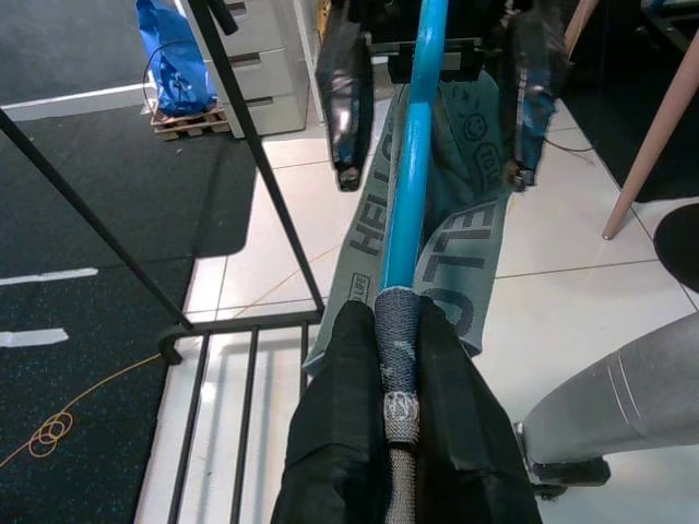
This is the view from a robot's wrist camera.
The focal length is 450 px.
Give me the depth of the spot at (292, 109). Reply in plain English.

I'd estimate 58.0 inches.

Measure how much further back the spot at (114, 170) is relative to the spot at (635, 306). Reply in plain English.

20.4 inches, approximately.

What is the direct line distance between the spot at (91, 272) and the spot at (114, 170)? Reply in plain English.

roughly 18.2 inches

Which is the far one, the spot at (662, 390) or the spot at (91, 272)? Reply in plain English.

That's the spot at (91, 272).

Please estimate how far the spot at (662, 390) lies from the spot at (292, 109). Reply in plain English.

53.0 inches

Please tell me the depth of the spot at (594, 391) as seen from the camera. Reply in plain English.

Depth: 17.1 inches.

